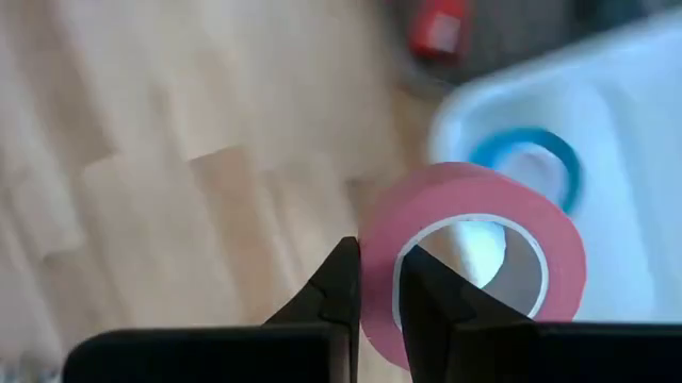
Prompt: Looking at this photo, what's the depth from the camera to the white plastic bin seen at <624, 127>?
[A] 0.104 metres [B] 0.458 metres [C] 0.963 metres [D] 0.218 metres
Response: D

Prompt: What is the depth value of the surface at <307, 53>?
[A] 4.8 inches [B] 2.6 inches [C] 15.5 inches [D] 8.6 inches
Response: D

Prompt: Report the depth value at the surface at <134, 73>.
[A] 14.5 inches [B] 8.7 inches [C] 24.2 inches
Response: B

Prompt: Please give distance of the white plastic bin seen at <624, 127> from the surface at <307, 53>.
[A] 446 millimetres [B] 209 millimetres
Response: B

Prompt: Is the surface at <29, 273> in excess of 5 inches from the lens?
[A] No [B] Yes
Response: B

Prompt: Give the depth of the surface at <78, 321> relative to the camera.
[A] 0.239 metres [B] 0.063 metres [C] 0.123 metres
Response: A

